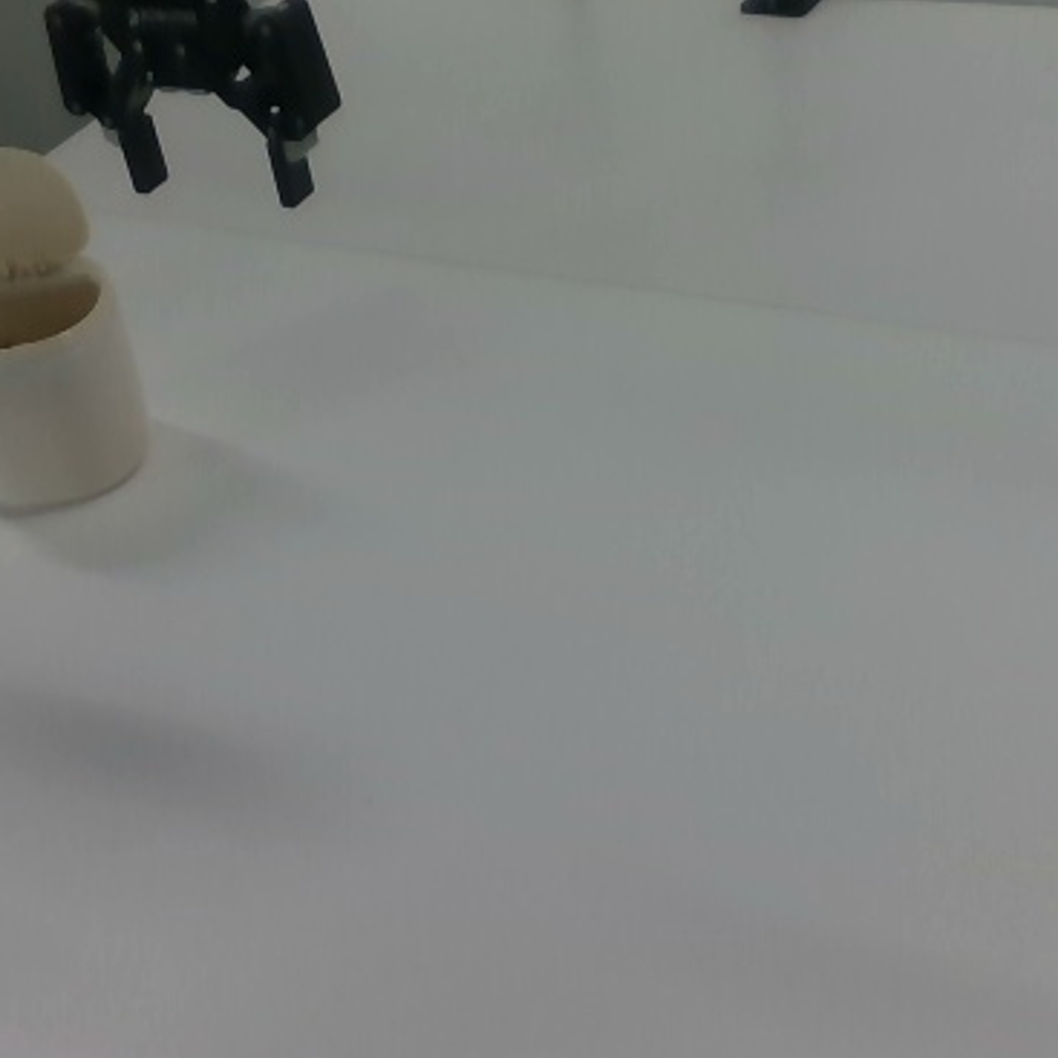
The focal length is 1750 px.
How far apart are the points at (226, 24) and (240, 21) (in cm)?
0.7
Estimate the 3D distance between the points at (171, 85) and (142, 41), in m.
0.027
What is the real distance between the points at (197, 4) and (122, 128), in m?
0.102
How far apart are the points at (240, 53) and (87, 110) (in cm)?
9.8
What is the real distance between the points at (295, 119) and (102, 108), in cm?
12.4
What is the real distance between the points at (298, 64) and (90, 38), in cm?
12.3
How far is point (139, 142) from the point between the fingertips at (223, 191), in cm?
5.0
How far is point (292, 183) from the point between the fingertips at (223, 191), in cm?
5.2
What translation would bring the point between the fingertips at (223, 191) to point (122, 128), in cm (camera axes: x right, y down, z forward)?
-5.1, -3.2, -0.4
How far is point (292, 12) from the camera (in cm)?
81.9
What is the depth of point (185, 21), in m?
0.831
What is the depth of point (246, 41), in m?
0.843
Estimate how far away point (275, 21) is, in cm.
80.8
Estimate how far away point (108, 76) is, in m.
0.899
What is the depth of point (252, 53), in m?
0.855
